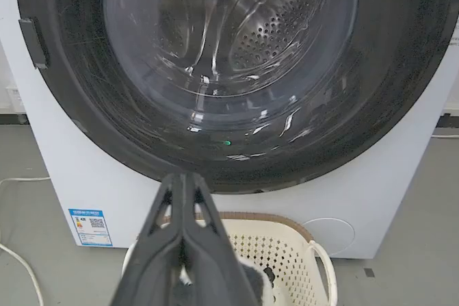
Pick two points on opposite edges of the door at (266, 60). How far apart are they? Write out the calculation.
Real size ≈ 46.7 cm
Edges: (48, 60), (440, 60)
Size in the image = 440 − 48 = 392 px
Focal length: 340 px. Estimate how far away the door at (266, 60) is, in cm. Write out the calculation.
Distance = focal length × real size / size in the image = 340 × 46.7 / 392 = 40.5 cm
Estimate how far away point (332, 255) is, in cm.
65.3
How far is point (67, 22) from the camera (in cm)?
41.1
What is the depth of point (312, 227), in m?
0.61
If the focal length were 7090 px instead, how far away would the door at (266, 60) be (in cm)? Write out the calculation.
Distance = focal length × real size / size in the image = 7090 × 46.7 / 392 = 844.7 cm
